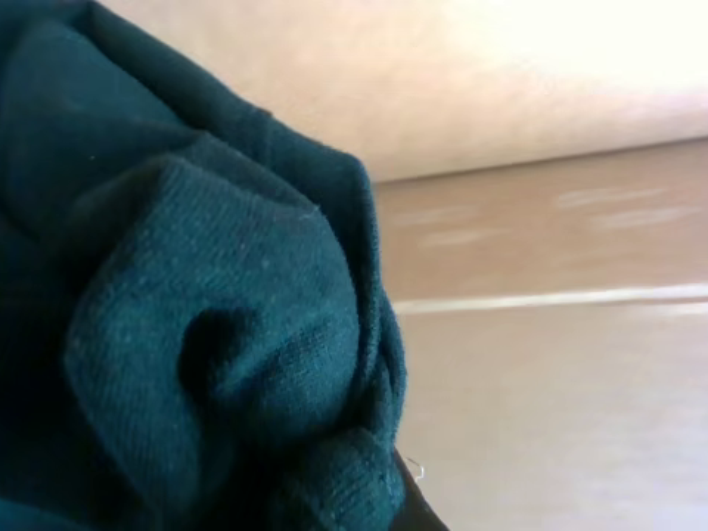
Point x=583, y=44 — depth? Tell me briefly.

The camera is separated from point x=583, y=44 by 29.8 cm.

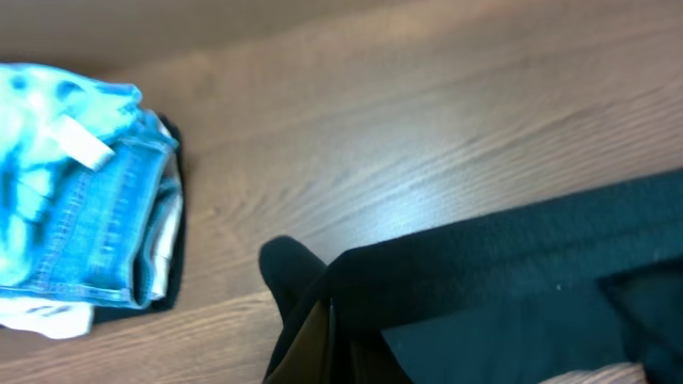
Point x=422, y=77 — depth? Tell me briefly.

The camera is separated from point x=422, y=77 by 50.3 cm.

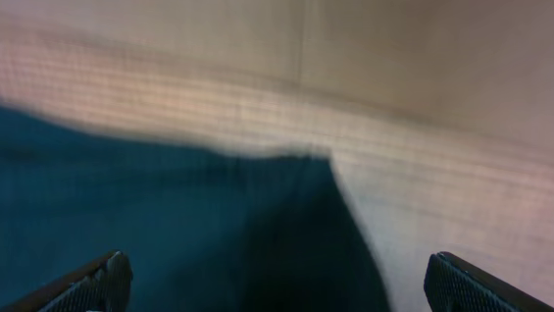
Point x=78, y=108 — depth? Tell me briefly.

The camera is separated from point x=78, y=108 by 21.4 cm.

